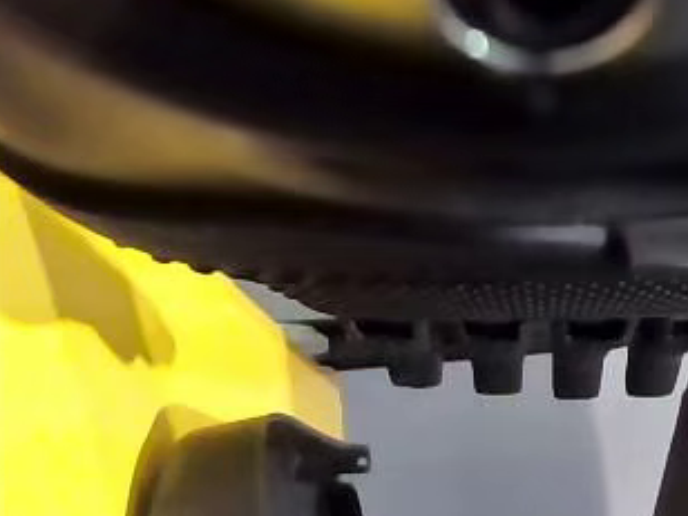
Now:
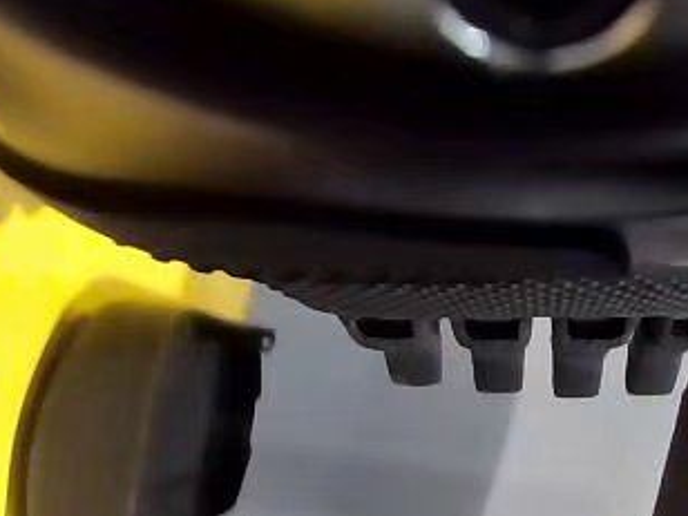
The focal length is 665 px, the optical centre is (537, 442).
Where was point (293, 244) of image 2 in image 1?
on the gripper
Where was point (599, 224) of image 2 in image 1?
on the gripper
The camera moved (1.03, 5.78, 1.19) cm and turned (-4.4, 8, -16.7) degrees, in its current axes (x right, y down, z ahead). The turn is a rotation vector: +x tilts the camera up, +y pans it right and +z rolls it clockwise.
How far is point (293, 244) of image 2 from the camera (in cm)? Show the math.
Same point in image 1: it moves with the camera, so can't triangulate
Depth by eye ≈ 6.4 cm
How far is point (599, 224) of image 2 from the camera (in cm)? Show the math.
Same point in image 1: it moves with the camera, so can't triangulate
Depth by eye ≈ 5.5 cm
